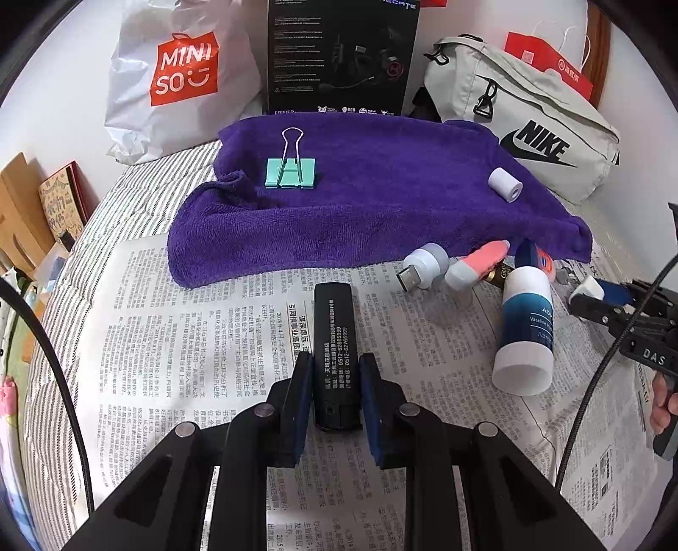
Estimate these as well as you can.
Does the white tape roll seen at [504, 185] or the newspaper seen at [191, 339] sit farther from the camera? The white tape roll.
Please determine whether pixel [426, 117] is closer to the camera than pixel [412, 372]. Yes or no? No.
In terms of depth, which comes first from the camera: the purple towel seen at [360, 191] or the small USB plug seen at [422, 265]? The small USB plug.
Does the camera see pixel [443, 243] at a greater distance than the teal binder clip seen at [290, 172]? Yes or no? No.
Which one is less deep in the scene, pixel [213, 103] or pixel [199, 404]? Pixel [199, 404].
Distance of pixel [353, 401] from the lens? ~106mm.
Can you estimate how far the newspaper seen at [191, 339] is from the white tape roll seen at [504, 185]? ~309mm.
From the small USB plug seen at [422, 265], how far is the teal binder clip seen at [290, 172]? ~134mm.
